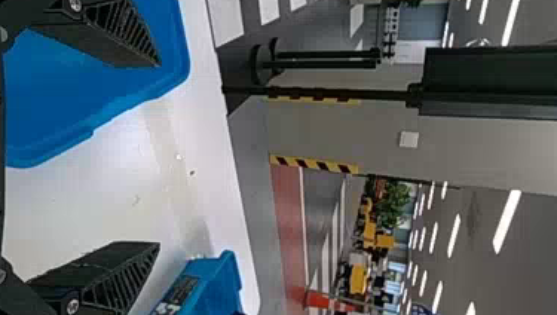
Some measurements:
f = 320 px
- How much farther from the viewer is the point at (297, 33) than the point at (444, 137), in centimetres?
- 106.9 cm.
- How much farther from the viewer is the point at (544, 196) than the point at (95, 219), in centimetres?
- 317.9 cm.
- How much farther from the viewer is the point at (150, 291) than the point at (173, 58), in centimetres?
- 10.4 cm.
